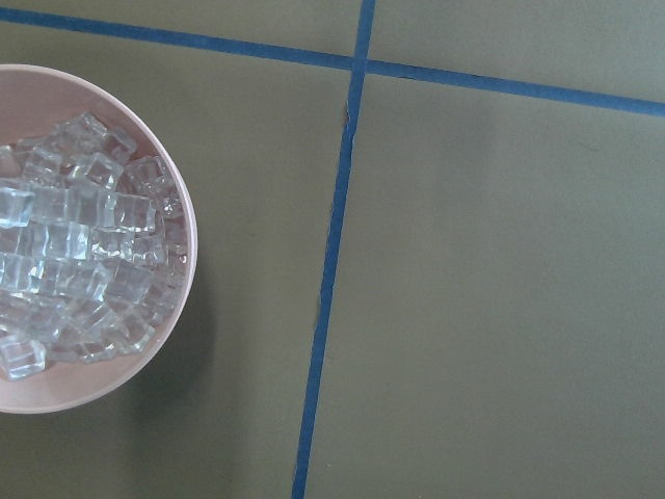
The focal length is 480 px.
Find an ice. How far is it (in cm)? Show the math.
Location: (22, 353)
Edge pixels: (22, 338), (22, 376)
Span in pixels = 376 - 338 = 38 px
Physical span ≈ 2.5 cm
Distance from the camera = focal length · physical span / span in pixels = 480 · 2.5 / 38 = 31.6 cm
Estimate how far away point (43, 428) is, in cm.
38.0
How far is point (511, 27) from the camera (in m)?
0.364
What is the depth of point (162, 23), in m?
0.361
